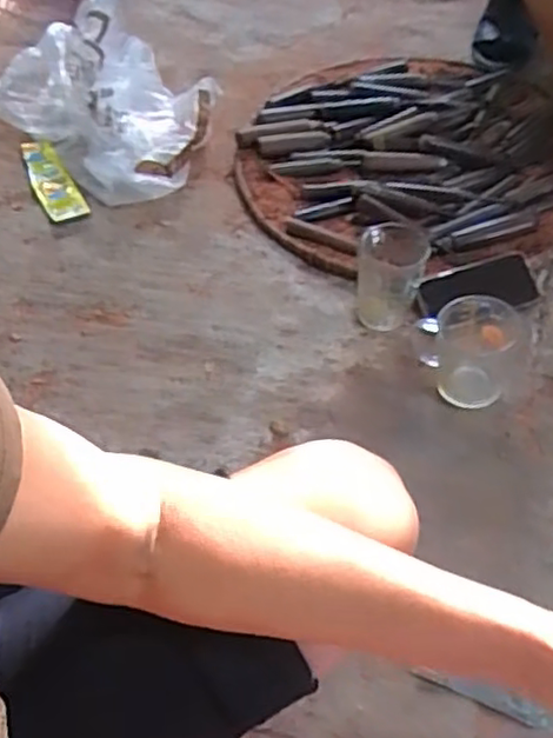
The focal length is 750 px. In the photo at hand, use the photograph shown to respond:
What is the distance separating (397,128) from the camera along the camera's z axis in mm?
1107

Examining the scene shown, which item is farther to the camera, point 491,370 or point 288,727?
point 491,370

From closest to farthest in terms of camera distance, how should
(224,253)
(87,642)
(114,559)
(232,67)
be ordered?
(114,559) < (87,642) < (224,253) < (232,67)

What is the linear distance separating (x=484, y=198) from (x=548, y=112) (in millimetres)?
214

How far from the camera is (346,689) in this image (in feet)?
2.23

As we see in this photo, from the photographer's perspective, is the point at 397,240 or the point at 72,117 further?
the point at 72,117

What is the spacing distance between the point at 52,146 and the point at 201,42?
0.35 metres

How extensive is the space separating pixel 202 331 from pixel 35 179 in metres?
0.34

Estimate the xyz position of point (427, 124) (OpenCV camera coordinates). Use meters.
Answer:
(0.217, -0.353, 1.114)

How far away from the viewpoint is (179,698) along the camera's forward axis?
1.407ft

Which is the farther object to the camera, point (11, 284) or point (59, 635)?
point (11, 284)

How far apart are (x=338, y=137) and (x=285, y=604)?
2.877ft

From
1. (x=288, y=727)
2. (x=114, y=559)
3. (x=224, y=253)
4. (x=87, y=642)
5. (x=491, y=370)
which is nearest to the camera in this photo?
(x=114, y=559)

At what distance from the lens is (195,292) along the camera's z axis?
0.96 meters

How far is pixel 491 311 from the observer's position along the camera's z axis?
32.80 inches

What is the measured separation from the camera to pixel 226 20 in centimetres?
127.4

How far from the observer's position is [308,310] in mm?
959

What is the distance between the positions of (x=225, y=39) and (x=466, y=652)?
1.14 metres

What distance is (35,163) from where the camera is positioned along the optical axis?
1035 mm

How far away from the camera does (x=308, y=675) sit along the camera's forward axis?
417mm

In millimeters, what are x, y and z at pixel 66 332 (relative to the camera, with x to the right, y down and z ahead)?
(-256, -44, 901)

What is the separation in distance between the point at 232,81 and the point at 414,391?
0.64 metres

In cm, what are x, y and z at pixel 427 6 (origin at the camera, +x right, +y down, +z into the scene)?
(26.5, -63.9, 137.2)
